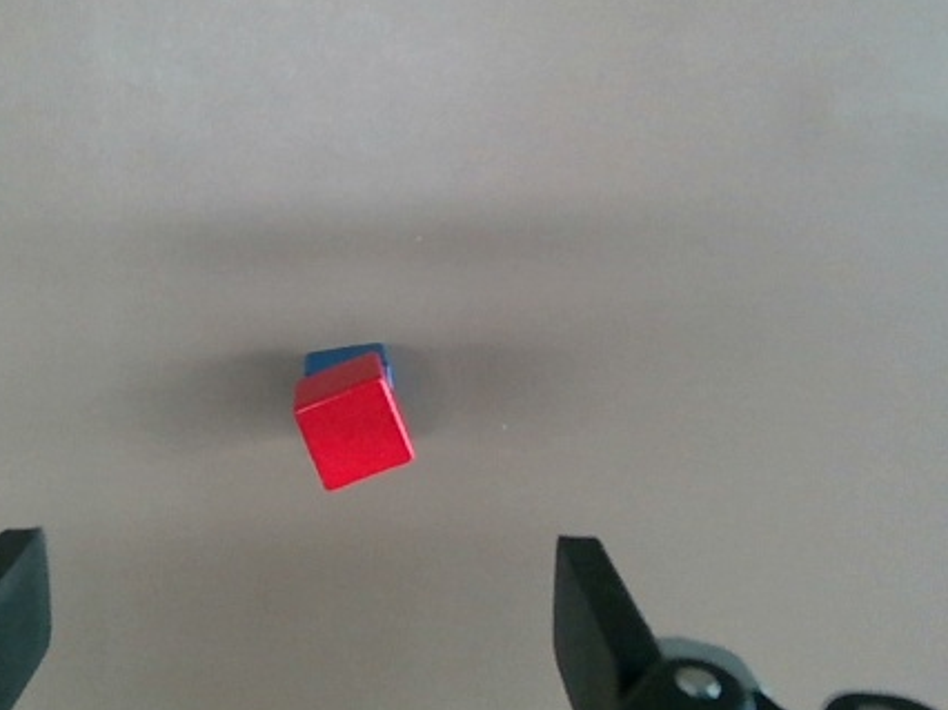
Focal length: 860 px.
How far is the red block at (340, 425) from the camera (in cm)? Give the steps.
Real span ≈ 5.1 cm
Endpoints: (305, 438), (397, 404)
Span in the image = √((397 − 305)² + (438 − 404)²) = 98 px
Depth = focal length × real span / span in the image = 860 × 5.1 / 98 = 44.8 cm
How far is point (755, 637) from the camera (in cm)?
57.8
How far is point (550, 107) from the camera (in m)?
0.52
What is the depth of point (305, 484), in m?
0.55
